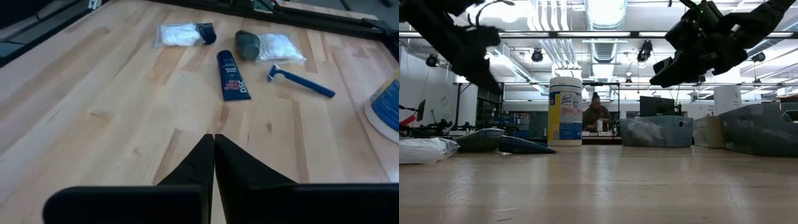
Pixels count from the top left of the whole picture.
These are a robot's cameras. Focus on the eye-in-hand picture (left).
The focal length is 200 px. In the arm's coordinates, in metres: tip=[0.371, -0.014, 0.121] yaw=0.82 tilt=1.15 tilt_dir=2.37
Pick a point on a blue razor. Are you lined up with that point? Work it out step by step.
Blue razor: pixel (302, 81)
Going straight down, the gripper lands at: (203, 222)
Error right in the picture: about 0.174 m
Error up in the picture: about 0.221 m
Picture right, in the arm's axes = (cos(yaw), sin(yaw)) = (cos(0.82), sin(0.82)) = (0.682, 0.731)
Picture up, in the arm's axes = (-sin(yaw), cos(yaw)) = (-0.731, 0.682)
Move = error right * picture right + error up * picture up = 0.174 * (0.682, 0.731) + 0.221 * (-0.731, 0.682) = (-0.043, 0.278) m
Target = tip + move = (0.371, -0.014) + (-0.043, 0.278) = (0.328, 0.264) m
Distance to move = sqrt((-0.043)^2 + 0.278^2) = 0.281 m
Lined up (within 0.02 m)? 0.281 >= 0.02, so no
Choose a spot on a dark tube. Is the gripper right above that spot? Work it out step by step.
Dark tube: pixel (232, 74)
Going straight down, the gripper lands at: (203, 222)
Error right in the picture: about 0.051 m
Error up in the picture: about 0.220 m
Picture right, in the arm's axes = (cos(yaw), sin(yaw)) = (cos(0.82), sin(0.82)) = (0.682, 0.731)
Picture up, in the arm's axes = (-sin(yaw), cos(yaw)) = (-0.731, 0.682)
Move = error right * picture right + error up * picture up = 0.051 * (0.682, 0.731) + 0.220 * (-0.731, 0.682) = (-0.126, 0.187) m
Target = tip + move = (0.371, -0.014) + (-0.126, 0.187) = (0.245, 0.173) m
Distance to move = sqrt((-0.126)^2 + 0.187^2) = 0.225 m
Lined up (within 0.02 m)? 0.225 >= 0.02, so no
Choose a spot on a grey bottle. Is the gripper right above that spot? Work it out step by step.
Grey bottle: pixel (248, 45)
Going straight down, the gripper lands at: (203, 222)
Error right in the picture: about 0.084 m
Error up in the picture: about 0.285 m
Picture right, in the arm's axes = (cos(yaw), sin(yaw)) = (cos(0.82), sin(0.82)) = (0.682, 0.731)
Picture up, in the arm's axes = (-sin(yaw), cos(yaw)) = (-0.731, 0.682)
Move = error right * picture right + error up * picture up = 0.084 * (0.682, 0.731) + 0.285 * (-0.731, 0.682) = (-0.151, 0.256) m
Target = tip + move = (0.371, -0.014) + (-0.151, 0.256) = (0.220, 0.242) m
Distance to move = sqrt((-0.151)^2 + 0.256^2) = 0.297 m
Lined up (within 0.02 m)? 0.297 >= 0.02, so no
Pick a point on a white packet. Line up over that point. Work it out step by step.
White packet: pixel (281, 46)
Going straight down, the gripper lands at: (203, 222)
Error right in the picture: about 0.160 m
Error up in the picture: about 0.315 m
Picture right, in the arm's axes = (cos(yaw), sin(yaw)) = (cos(0.82), sin(0.82)) = (0.682, 0.731)
Picture up, in the arm's axes = (-sin(yaw), cos(yaw)) = (-0.731, 0.682)
Move = error right * picture right + error up * picture up = 0.160 * (0.682, 0.731) + 0.315 * (-0.731, 0.682) = (-0.121, 0.332) m
Target = tip + move = (0.371, -0.014) + (-0.121, 0.332) = (0.250, 0.318) m
Distance to move = sqrt((-0.121)^2 + 0.332^2) = 0.353 m
Already lined up (within 0.02 m)? 0.353 >= 0.02, so no
